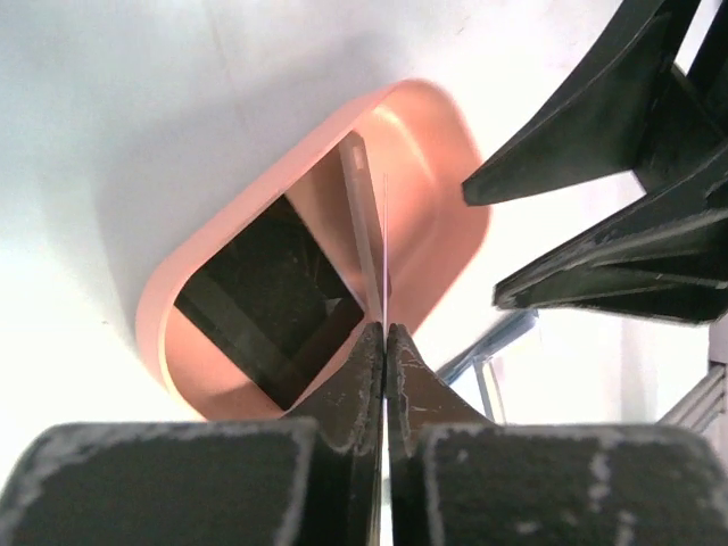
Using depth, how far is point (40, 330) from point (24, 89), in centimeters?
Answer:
8.5 centimeters
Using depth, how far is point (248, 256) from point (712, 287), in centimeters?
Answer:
18.9 centimeters
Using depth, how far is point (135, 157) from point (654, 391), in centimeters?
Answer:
58.7 centimeters
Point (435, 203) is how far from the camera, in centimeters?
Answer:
29.2 centimeters
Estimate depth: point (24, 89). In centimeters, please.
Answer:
17.6 centimeters
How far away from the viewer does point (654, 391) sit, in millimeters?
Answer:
551 millimeters
